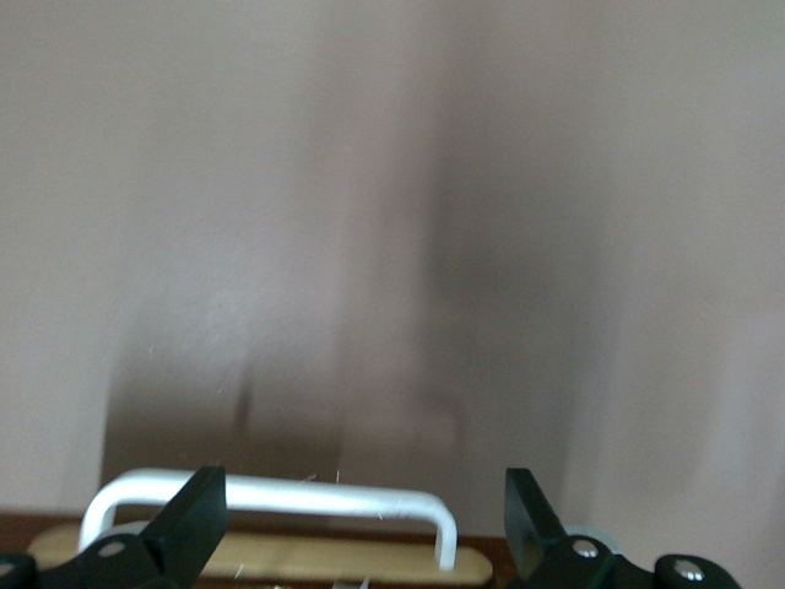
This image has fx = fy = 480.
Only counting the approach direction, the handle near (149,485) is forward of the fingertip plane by 8 centimetres.
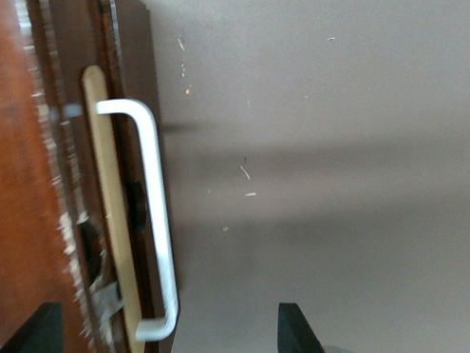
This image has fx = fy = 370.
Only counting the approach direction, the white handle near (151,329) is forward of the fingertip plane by 9 centimetres.
